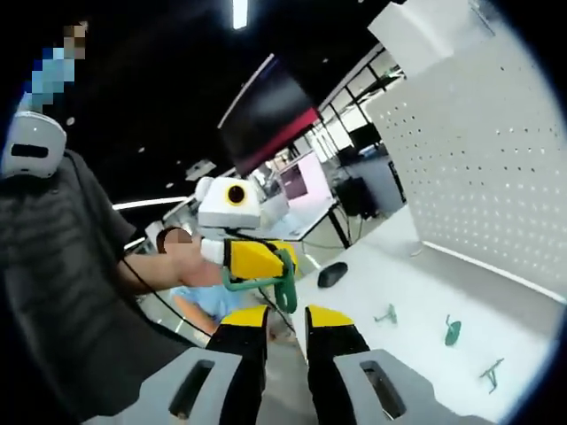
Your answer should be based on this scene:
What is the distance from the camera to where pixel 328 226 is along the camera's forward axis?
3.13 m

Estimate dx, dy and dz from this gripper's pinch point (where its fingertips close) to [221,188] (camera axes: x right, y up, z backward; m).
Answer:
(-0.090, 0.093, -0.086)

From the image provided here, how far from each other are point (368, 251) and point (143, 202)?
5.39 metres

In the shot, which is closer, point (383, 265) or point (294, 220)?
point (383, 265)

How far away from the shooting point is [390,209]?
89.09 inches

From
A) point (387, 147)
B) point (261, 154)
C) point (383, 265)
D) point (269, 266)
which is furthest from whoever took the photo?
point (261, 154)

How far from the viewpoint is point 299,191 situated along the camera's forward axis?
3.018ft

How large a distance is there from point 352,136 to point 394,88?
2763 millimetres

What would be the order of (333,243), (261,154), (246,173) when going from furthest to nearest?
1. (333,243)
2. (246,173)
3. (261,154)

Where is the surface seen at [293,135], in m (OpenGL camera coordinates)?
(0.026, 0.318, -0.655)

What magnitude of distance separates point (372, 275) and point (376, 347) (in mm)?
208

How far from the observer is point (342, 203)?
2841 millimetres

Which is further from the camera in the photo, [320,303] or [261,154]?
[261,154]

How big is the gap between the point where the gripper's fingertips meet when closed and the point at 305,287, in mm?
442

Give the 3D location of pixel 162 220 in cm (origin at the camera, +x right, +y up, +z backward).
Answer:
(-404.3, -4.5, -514.9)

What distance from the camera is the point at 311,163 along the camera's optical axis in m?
0.79

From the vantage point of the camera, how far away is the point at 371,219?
247.3 centimetres

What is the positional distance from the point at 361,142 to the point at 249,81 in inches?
98.38

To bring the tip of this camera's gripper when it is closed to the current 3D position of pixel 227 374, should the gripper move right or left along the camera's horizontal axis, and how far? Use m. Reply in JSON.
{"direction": "left", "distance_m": 0.031}

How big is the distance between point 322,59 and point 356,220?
2973mm

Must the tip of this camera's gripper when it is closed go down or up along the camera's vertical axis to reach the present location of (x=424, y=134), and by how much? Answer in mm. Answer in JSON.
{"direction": "up", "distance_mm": 204}

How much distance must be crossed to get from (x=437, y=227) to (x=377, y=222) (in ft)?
7.06

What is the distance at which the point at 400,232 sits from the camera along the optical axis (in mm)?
505

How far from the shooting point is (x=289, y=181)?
96.3cm

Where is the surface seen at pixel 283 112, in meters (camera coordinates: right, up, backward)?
(-0.011, 0.402, -0.619)

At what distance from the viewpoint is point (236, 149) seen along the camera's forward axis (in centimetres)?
89.4
